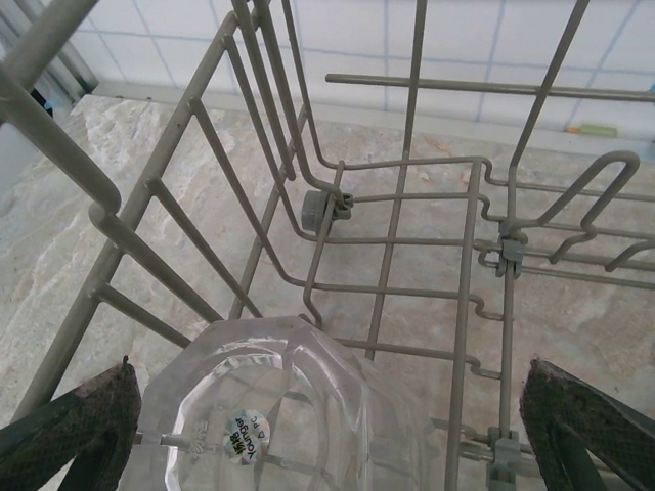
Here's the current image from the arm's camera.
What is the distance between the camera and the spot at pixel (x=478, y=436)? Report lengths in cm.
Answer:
about 20.7 centimetres
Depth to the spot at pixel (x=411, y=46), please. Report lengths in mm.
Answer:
about 302 millimetres
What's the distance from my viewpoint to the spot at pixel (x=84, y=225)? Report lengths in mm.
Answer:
about 313 millimetres
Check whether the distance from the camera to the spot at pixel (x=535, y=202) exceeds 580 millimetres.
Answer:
no
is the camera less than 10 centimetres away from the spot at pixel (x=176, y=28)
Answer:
no
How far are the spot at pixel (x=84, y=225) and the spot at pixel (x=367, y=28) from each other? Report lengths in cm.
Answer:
about 26.6 centimetres
